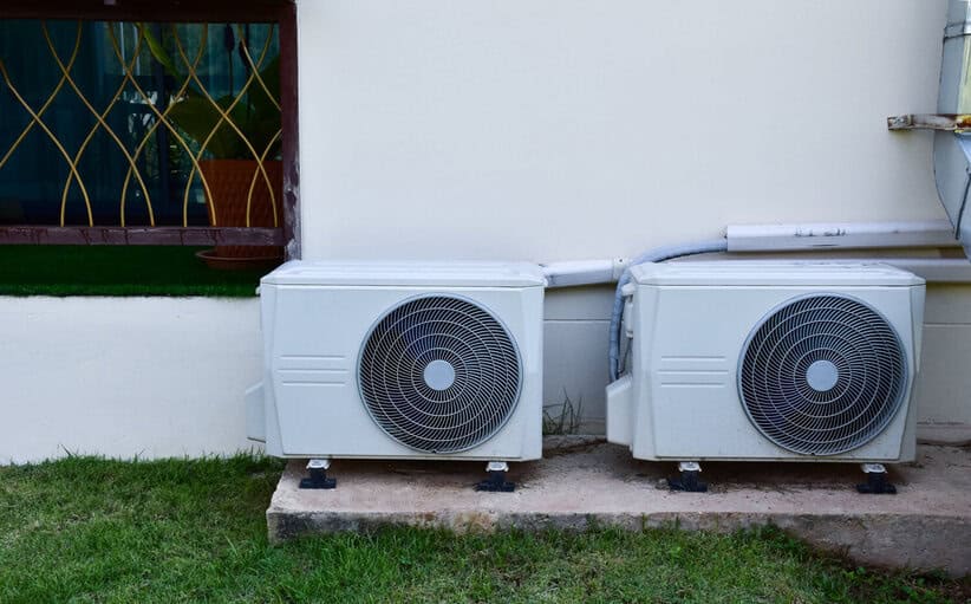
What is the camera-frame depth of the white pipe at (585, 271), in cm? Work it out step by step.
Edge pixels: (543, 270), (628, 263)
Actual size parallel to the image plane: about 31.1 cm
Size in pixels = sqrt((628 - 543)^2 + (270 - 263)^2) = 85 px
Focal length: about 910 px
Depth = focal length * actual size / size in pixels = 910 * 31.1 / 85 = 333.0 cm
